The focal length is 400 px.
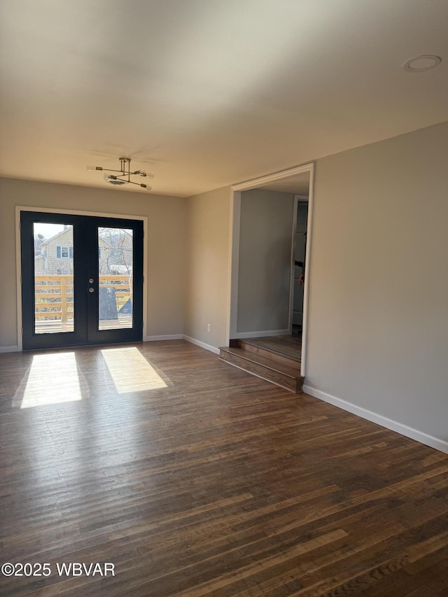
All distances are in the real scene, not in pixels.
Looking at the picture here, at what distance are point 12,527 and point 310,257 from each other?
3.55 m

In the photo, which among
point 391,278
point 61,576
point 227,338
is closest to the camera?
point 61,576

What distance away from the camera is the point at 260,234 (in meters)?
6.16

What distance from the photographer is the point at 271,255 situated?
6320 mm

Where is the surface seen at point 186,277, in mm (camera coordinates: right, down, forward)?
(-684, -384, 7340)

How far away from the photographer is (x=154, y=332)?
7.25 m

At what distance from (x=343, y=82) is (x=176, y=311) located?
542 centimetres

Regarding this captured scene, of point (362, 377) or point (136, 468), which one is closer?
point (136, 468)

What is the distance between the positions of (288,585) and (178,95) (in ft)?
9.60

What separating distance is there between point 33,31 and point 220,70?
101 centimetres

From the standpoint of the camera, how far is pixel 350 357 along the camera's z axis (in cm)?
402

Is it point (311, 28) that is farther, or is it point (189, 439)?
point (189, 439)

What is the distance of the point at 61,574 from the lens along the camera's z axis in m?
1.85

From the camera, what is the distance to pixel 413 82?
2459mm

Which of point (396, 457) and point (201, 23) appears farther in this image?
point (396, 457)

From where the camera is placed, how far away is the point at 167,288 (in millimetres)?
7293

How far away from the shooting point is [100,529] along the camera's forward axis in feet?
7.10

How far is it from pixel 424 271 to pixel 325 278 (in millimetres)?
1139

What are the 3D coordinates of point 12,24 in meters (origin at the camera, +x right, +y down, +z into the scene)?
(-1.03, -1.33, 1.95)

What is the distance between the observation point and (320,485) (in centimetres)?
267

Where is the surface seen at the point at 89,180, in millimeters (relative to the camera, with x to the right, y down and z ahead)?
(-1987, -1734, 5926)

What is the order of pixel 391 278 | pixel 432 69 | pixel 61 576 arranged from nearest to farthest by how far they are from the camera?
pixel 61 576
pixel 432 69
pixel 391 278

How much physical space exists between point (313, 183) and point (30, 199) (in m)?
4.23
